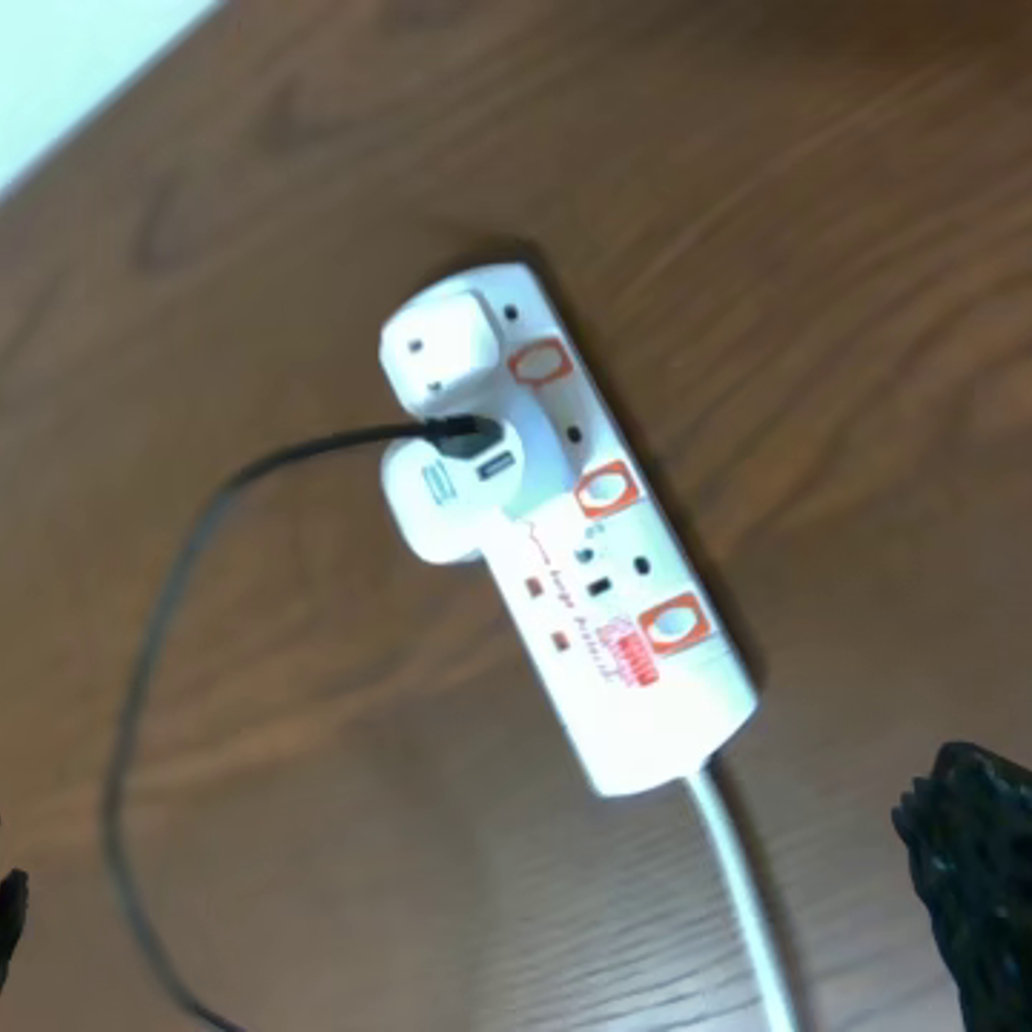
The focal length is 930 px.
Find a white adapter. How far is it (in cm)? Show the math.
Location: (543, 503)
Edge pixels: (413, 299), (671, 782)
Size in pixels = sqrt((671 - 413)**2 + (782 - 299)**2) = 548 px
True size ~ 20.7 cm
Depth = focal length * true size / size in pixels = 930 * 20.7 / 548 = 35.1 cm
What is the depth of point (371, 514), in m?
0.411
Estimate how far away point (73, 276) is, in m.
0.495
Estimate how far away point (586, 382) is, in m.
0.351
